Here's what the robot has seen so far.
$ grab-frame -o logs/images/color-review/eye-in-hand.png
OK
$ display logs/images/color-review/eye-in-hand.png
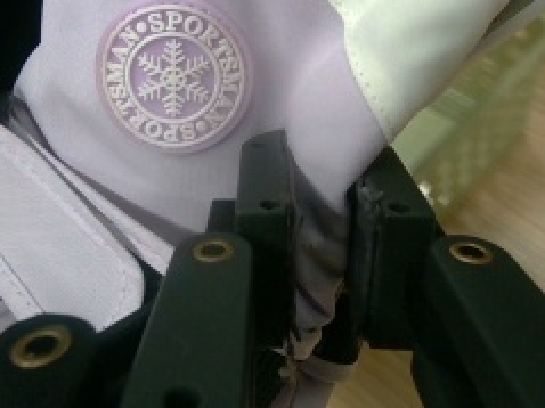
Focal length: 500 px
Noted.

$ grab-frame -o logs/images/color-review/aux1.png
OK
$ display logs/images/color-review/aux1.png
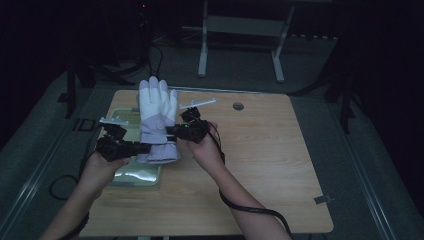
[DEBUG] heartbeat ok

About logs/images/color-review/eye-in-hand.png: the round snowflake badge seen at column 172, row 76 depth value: 9.2 centimeters
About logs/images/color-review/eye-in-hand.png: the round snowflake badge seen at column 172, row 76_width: 2.7 centimeters
